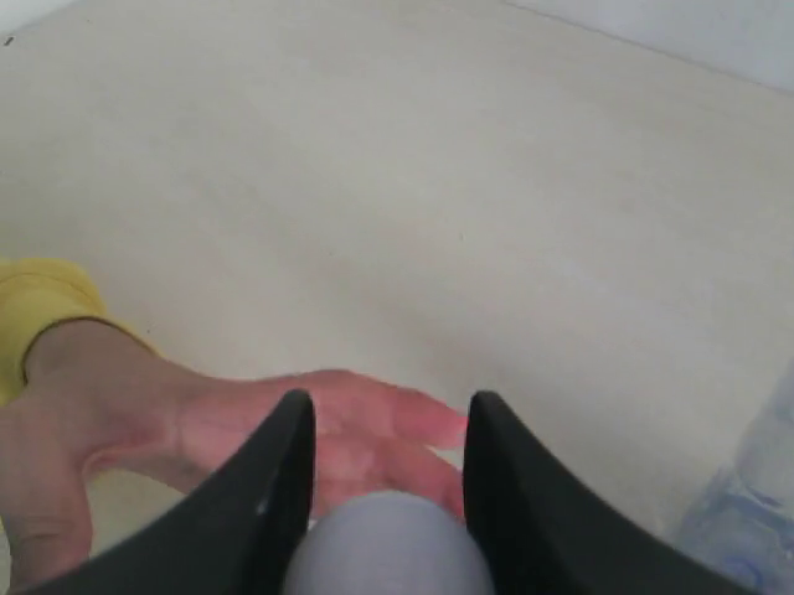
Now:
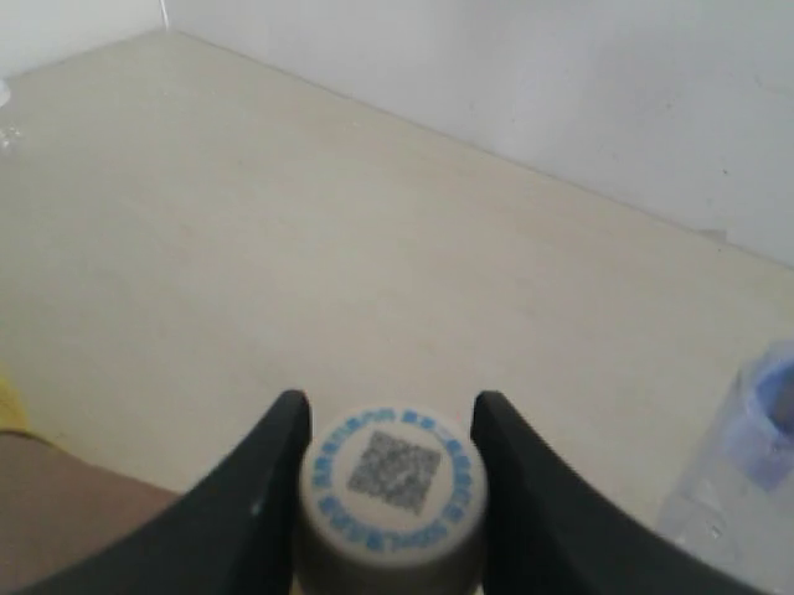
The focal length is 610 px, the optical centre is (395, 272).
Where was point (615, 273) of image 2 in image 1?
[739, 158]
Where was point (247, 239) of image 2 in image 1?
[326, 129]
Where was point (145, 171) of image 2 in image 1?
[230, 62]
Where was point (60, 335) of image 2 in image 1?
[149, 224]
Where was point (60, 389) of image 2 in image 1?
[148, 275]
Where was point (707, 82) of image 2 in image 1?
out of view
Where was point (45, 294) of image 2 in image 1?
[136, 186]
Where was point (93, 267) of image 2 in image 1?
[179, 159]
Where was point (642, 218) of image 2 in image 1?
[779, 93]
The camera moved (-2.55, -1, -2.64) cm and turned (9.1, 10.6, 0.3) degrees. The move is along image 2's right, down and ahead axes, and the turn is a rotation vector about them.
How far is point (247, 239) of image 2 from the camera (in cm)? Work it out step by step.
Same point in image 1: (326, 129)
Lens distortion: small
With the camera's turn undone = (326, 129) rotated by (-9.1, -10.6, -0.3) degrees = (210, 226)
Parallax in x = 210 - 247 = -37 px
Pixels from centre = 210 - 395 = -185 px
Depth = (focal length * move right - pixels from centre * move ahead) / parallax = (610 * (-2.55) - (-185) * (-2.64)) / (-37) = (-1555.5 - 488.4) / (-37) = -2043.9 / (-37) = 55.2 cm
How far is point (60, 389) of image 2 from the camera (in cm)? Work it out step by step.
Same point in image 1: (148, 275)
Lens distortion: small
With the camera's turn undone = (148, 275) rotated by (-9.1, -10.6, -0.3) degrees = (-1, 380)
Parallax in x = -1 - 60 = -61 px
Pixels from centre = -1 - 395 = -396 px
Depth = (focal length * move right - pixels from centre * move ahead) / parallax = (610 * (-2.55) - (-396) * (-2.64)) / (-61) = (-1555.5 - 1045.44) / (-61) = -2600.94 / (-61) = 42.6 cm
